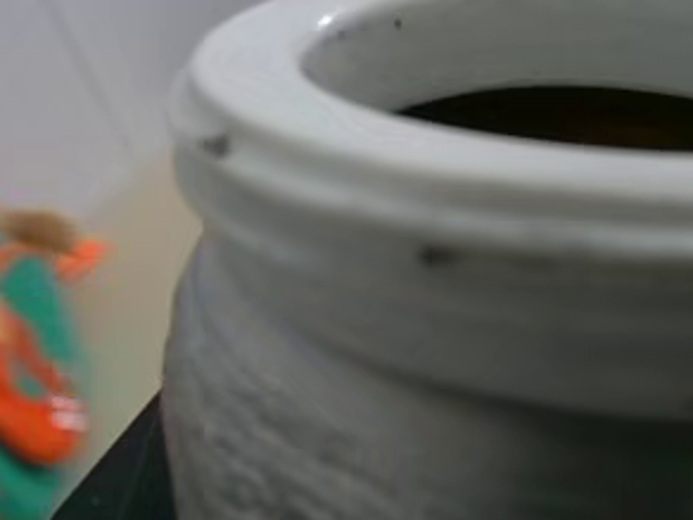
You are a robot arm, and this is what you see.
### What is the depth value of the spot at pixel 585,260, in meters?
Approx. 0.060 m.

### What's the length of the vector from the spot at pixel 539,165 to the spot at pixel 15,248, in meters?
Approx. 0.379 m.

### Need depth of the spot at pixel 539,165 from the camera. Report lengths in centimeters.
Approx. 6.4 cm.

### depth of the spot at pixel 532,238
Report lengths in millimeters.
Approx. 61 mm.

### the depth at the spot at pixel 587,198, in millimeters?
Approx. 61 mm.

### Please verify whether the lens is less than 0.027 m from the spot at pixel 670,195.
No.

